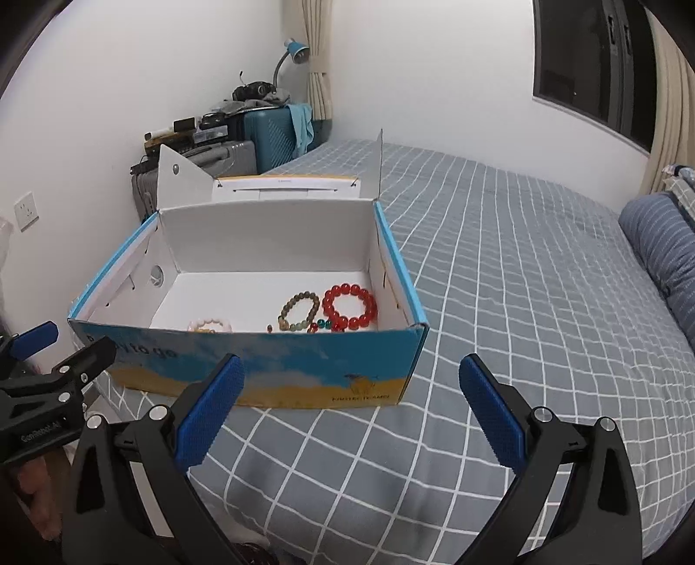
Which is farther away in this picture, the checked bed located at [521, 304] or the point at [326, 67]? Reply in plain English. Looking at the checked bed located at [521, 304] and the point at [326, 67], the one further back is the point at [326, 67].
